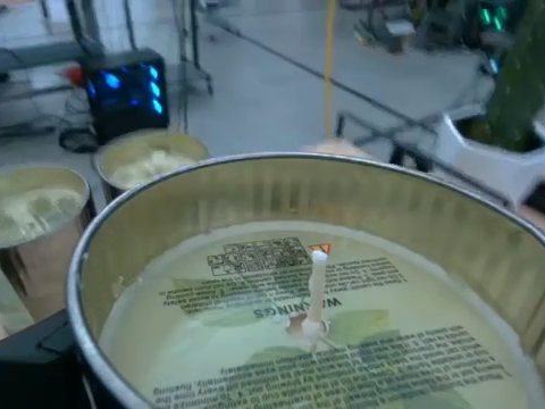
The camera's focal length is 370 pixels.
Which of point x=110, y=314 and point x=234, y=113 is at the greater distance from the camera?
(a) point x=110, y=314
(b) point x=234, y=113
b
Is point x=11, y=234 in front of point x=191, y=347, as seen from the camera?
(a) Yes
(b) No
b
